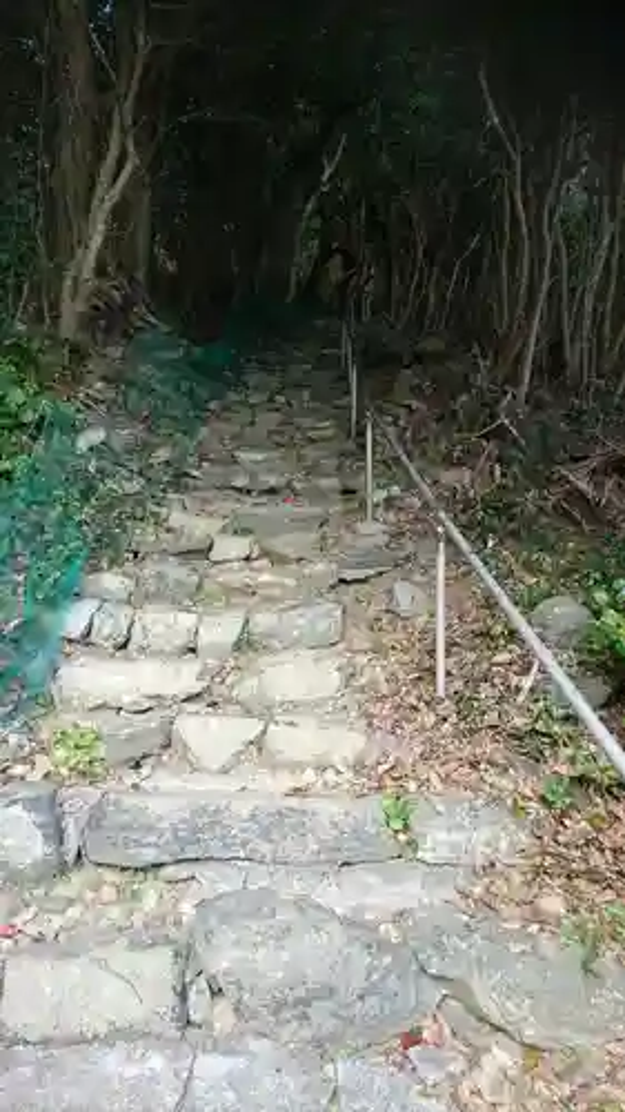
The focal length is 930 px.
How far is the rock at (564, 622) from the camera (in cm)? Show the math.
Edge pixels: (529, 618), (592, 618)
Actual span ≈ 24.1 cm
Span in pixels = 592 - 529 = 63 px
Distance from the camera = focal length × actual span / span in pixels = 930 × 24.1 / 63 = 355.8 cm
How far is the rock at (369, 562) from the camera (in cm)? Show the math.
Edge pixels: (337, 568), (395, 560)
Actual span ≈ 28.2 cm
Span in pixels = √((395 - 337)² + (568 - 560)²) = 59 px
Distance from the camera = focal length × actual span / span in pixels = 930 × 28.2 / 59 = 444.5 cm
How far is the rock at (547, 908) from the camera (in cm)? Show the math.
Edge pixels: (532, 909), (566, 909)
Actual span ≈ 9.2 cm
Span in pixels = 566 - 532 = 34 px
Distance from the camera = focal length × actual span / span in pixels = 930 × 9.2 / 34 = 251.6 cm
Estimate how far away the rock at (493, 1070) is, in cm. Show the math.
Edge pixels: (496, 1040), (496, 1107)
Actual span ≈ 15.6 cm
Span in pixels = 1107 - 1040 = 67 px
Distance from the camera = focal length × actual span / span in pixels = 930 × 15.6 / 67 = 216.5 cm
